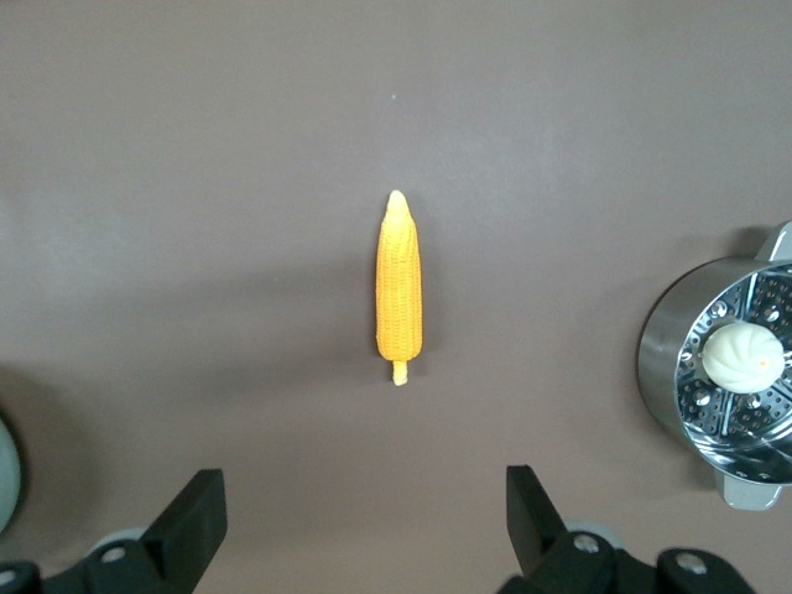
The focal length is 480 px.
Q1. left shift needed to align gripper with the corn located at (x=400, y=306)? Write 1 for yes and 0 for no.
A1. 0

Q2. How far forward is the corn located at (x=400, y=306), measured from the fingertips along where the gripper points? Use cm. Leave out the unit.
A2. 34.1

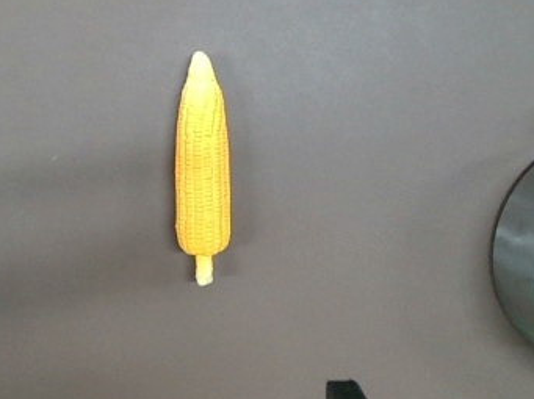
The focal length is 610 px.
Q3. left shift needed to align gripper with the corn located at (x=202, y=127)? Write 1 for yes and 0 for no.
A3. 0

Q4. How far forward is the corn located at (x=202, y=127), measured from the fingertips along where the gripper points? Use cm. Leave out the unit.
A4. 37.2

